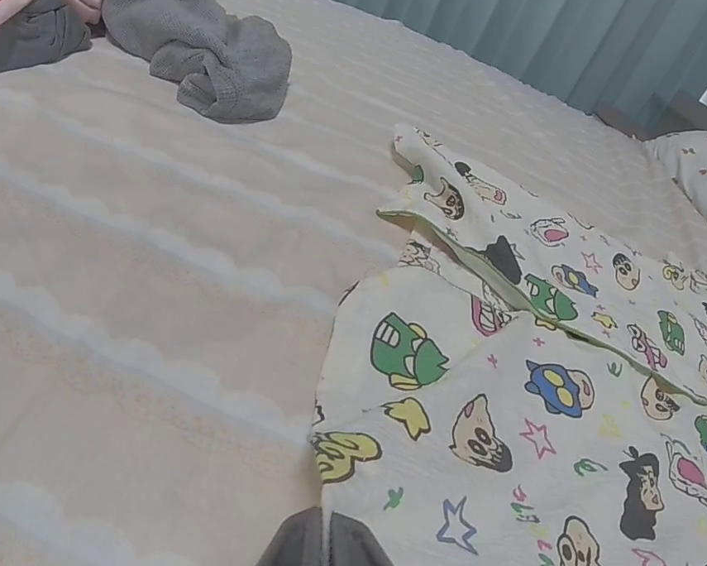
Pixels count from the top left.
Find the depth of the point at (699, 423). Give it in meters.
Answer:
0.282 meters
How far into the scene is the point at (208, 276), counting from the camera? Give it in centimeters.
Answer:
22.5 centimeters
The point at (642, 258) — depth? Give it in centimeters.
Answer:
45.5 centimeters
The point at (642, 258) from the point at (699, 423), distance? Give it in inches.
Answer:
9.1 inches
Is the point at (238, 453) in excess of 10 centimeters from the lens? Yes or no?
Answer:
yes
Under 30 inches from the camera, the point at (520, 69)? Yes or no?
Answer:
no
